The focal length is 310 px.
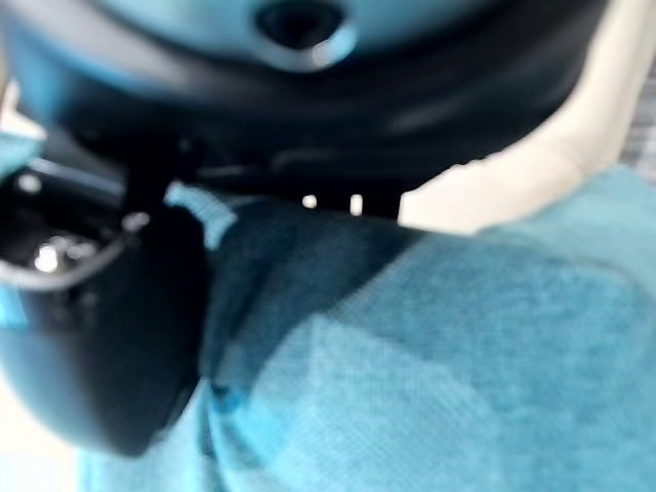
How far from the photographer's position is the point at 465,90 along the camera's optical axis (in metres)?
0.048

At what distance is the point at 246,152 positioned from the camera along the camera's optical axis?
0.200 feet

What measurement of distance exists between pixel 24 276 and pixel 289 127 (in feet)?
0.163

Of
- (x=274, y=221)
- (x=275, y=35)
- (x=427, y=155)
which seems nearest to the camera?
(x=275, y=35)

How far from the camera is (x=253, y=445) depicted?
8.4 centimetres

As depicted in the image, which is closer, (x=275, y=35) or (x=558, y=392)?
(x=275, y=35)

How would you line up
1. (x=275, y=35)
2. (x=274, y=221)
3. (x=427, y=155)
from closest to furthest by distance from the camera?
(x=275, y=35), (x=427, y=155), (x=274, y=221)

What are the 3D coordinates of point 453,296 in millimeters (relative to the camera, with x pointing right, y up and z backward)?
(32, -10, -78)

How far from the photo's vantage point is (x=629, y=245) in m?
0.088

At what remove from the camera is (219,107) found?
0.048 m

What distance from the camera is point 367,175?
72 millimetres

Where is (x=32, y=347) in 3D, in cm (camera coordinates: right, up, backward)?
(-5.3, -1.6, -5.5)

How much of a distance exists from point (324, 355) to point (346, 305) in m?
0.014

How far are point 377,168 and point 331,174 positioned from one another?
0.011 m

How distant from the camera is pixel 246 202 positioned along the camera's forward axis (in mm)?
92

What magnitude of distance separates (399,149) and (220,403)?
0.269 feet

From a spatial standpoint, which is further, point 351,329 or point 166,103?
point 351,329

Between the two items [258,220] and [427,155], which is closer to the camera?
[427,155]

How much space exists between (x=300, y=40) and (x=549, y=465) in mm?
100

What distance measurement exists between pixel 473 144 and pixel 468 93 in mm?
14

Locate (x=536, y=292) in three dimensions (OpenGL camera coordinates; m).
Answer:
(0.051, -0.009, -0.076)

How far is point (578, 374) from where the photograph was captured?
7.1 cm

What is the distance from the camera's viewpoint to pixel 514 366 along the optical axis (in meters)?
0.074
